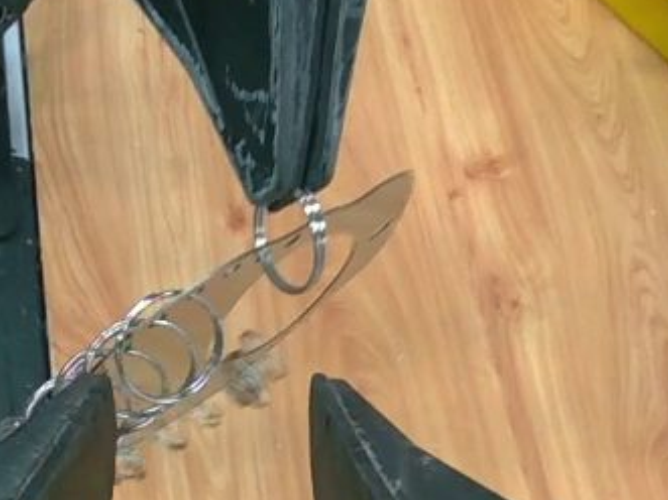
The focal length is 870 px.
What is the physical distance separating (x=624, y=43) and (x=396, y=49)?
0.173m

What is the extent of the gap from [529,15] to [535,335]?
0.236m

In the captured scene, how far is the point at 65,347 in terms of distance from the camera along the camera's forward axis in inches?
17.96

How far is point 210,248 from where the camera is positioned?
0.502 m

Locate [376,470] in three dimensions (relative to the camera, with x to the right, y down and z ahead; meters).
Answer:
(0.005, 0.025, 0.099)

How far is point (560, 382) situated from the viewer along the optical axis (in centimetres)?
53.5

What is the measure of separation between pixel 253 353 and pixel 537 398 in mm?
174

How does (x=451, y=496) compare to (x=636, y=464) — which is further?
(x=636, y=464)

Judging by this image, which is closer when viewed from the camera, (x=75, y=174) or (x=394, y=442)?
(x=394, y=442)

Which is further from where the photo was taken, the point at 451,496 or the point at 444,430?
the point at 444,430

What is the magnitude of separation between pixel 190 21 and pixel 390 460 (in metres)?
0.095

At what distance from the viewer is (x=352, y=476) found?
0.348ft

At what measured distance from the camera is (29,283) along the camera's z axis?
1.509ft

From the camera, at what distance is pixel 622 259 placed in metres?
0.580

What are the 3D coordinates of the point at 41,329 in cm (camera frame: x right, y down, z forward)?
(-16.0, 4.3, 45.4)

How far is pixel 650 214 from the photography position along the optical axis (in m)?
0.599

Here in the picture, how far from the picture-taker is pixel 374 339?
1.674 feet
